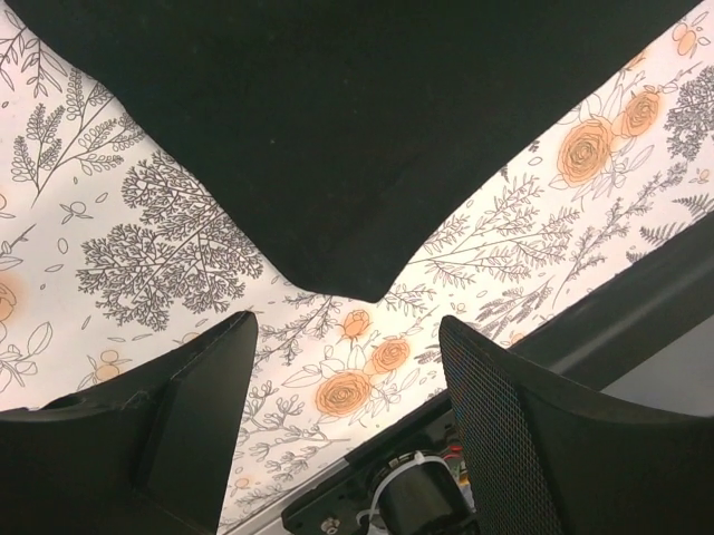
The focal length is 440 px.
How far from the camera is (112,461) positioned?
62mm

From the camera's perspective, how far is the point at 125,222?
19.8cm

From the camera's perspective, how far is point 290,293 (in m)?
0.245

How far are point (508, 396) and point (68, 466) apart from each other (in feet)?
0.238

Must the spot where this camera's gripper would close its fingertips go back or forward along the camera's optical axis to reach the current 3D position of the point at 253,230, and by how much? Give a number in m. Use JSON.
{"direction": "forward", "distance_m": 0.067}

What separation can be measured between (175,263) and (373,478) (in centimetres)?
22.4

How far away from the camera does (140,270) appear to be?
21.1cm

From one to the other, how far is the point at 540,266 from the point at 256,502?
0.263 meters

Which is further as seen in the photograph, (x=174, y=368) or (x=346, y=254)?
(x=346, y=254)

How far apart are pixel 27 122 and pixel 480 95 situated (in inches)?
7.98

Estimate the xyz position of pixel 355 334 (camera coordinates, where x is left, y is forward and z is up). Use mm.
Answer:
(-4, 273, -39)

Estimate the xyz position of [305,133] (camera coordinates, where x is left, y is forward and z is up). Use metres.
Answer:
(0.020, 0.204, 0.065)

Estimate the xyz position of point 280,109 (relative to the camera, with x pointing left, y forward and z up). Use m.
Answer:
(0.030, 0.195, 0.072)

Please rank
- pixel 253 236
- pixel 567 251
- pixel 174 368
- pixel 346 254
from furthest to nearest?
pixel 567 251 → pixel 346 254 → pixel 253 236 → pixel 174 368

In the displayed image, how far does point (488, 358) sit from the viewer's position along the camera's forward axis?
10.1 centimetres

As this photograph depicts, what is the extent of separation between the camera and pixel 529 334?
1.073ft

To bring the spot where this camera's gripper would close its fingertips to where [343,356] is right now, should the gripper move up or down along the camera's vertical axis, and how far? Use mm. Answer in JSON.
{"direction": "down", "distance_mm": 36}

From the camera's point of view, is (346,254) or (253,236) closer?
(253,236)

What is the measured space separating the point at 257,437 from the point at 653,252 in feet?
1.047

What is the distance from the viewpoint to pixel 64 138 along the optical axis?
0.577 feet

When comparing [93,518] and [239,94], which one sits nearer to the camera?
[93,518]

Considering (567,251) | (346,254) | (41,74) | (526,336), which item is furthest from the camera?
(526,336)

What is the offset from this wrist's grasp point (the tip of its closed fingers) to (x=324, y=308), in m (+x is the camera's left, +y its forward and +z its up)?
(0.013, 0.107, -0.003)

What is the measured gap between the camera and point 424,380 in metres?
0.313

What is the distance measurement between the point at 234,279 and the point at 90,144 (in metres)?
0.089

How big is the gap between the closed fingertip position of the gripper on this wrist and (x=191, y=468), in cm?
7.0

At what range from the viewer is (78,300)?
0.208 m
